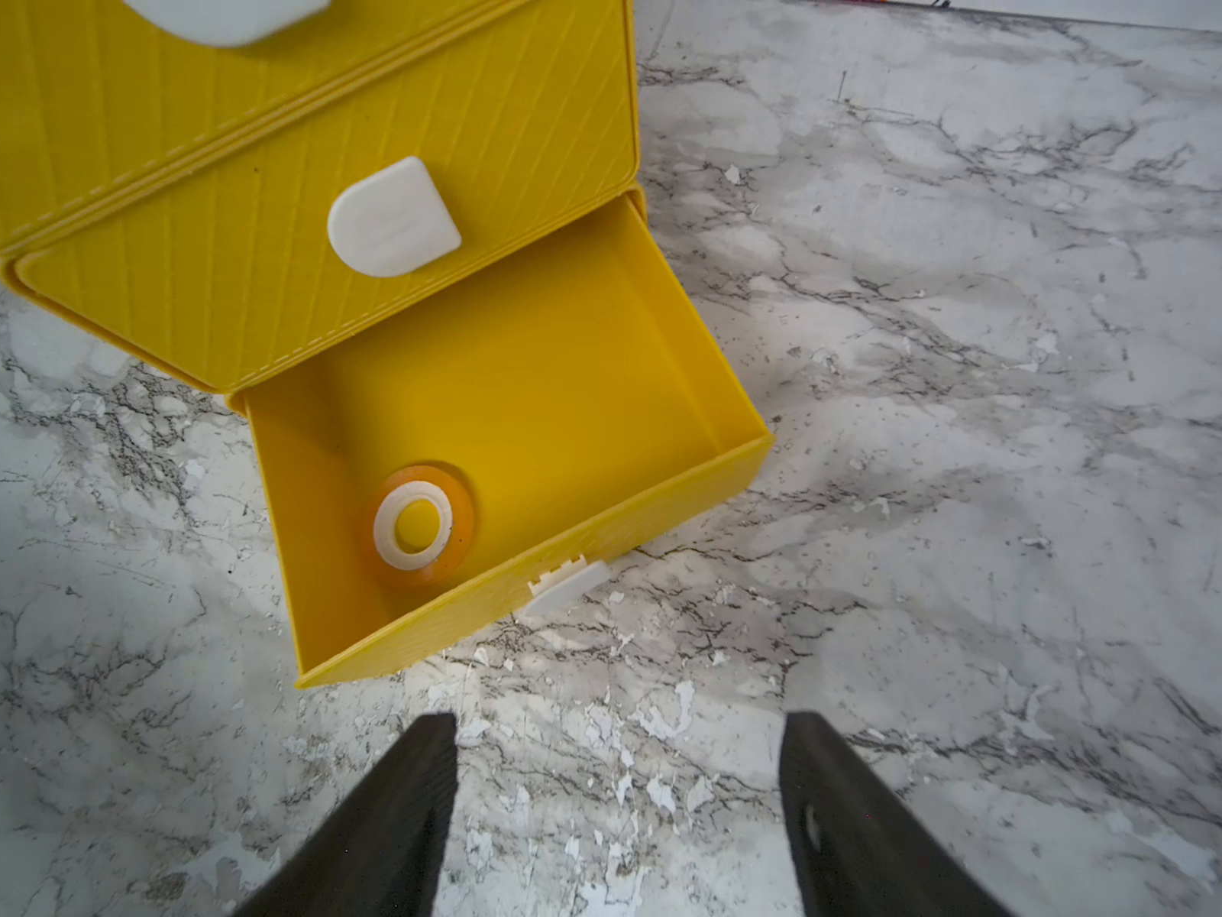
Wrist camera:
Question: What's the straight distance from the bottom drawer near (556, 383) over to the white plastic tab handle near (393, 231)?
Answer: The 3D distance between the bottom drawer near (556, 383) and the white plastic tab handle near (393, 231) comes to 11.4 centimeters.

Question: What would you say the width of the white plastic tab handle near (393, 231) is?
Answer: Edge to edge, the white plastic tab handle near (393, 231) spans 3.7 centimeters.

